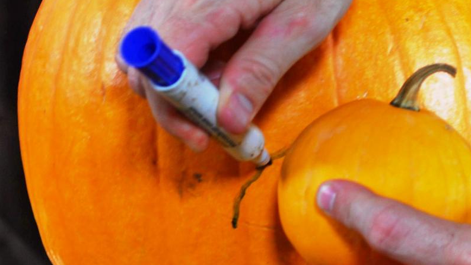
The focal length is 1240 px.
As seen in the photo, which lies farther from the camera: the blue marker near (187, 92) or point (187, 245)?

point (187, 245)

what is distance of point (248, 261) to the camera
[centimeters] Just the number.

75.5

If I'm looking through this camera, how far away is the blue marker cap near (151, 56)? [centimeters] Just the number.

58.3

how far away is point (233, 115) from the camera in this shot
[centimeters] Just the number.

63.1

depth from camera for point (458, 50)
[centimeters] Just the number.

78.6

